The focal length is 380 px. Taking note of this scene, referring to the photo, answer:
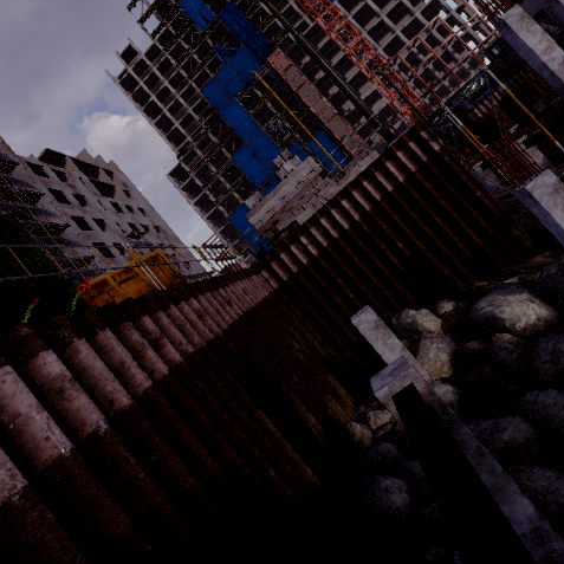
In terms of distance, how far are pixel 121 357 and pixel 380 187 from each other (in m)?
12.1

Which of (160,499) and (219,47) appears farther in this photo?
(219,47)

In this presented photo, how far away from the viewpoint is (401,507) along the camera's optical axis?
6.95 meters

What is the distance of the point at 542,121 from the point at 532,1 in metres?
28.8

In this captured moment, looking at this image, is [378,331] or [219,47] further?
[219,47]

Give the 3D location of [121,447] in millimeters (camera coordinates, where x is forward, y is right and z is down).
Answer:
(3399, -1512, 1554)

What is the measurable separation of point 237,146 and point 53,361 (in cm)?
8045

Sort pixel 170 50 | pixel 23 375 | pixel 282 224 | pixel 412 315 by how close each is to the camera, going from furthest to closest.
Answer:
pixel 170 50 → pixel 282 224 → pixel 412 315 → pixel 23 375

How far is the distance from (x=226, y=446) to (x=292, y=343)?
6944 millimetres

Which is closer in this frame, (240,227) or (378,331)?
(378,331)

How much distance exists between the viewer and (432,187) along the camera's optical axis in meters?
14.0

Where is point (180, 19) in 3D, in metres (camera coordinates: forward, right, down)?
(78.77, -21.66, -55.37)

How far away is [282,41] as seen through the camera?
248 ft

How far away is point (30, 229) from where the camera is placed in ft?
100

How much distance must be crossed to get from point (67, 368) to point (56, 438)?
0.95 meters

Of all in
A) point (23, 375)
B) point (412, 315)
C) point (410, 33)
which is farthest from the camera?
point (410, 33)

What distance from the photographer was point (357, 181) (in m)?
14.3

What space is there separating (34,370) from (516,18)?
56.6ft

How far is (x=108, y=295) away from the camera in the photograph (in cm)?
868

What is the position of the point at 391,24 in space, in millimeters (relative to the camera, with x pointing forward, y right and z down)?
(69160, 18970, -45202)

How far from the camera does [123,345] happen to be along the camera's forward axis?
15.5ft

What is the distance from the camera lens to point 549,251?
12.8 m

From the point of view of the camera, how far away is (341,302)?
1467 cm
